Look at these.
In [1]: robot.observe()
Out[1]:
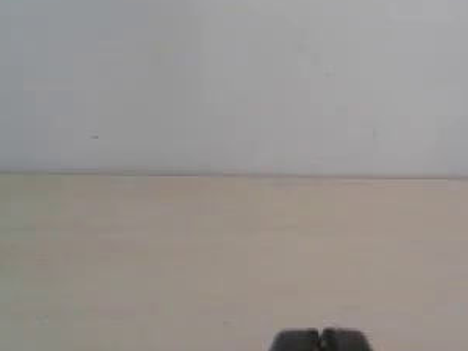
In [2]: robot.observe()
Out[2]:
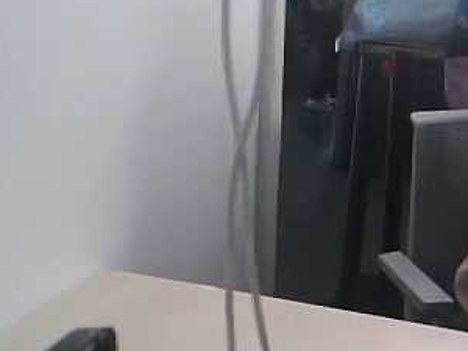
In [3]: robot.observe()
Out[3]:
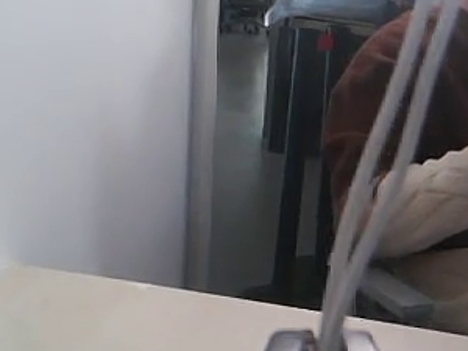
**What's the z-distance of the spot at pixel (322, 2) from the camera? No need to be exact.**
~347 cm.

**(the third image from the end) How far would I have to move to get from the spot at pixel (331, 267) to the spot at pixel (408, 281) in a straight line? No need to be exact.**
~6 cm.

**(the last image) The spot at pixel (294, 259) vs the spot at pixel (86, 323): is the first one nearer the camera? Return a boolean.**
False

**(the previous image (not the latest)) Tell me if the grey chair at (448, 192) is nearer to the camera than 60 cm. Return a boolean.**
False

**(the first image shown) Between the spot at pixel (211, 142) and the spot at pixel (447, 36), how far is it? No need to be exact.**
~23 cm.

